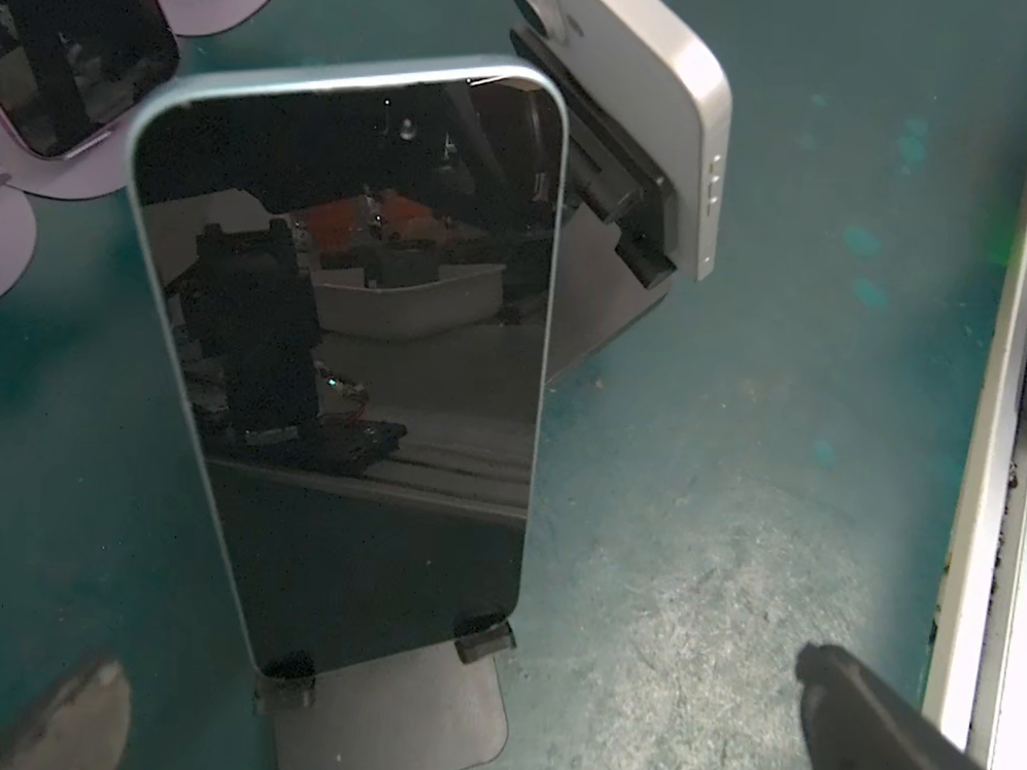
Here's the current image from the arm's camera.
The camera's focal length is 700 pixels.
The blue phone at (346,203) is approximately 7.0 cm in width.
The blue phone at (346,203) and the white phone at (628,48) are 6.7 cm apart.
Relative to the camera, the white phone at (628,48) sits at a depth of 14.0 cm.
